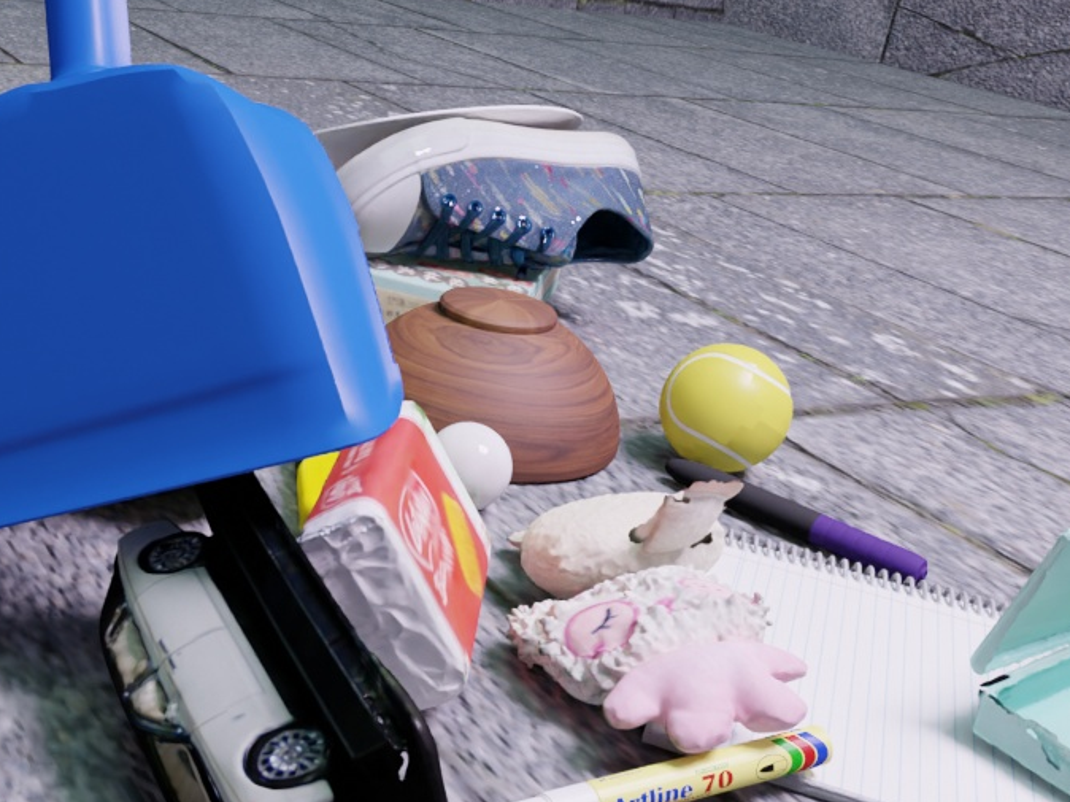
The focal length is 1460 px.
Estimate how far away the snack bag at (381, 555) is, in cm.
53.4
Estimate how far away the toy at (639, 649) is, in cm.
50.8
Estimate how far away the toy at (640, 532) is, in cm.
58.6
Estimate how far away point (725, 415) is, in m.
0.71
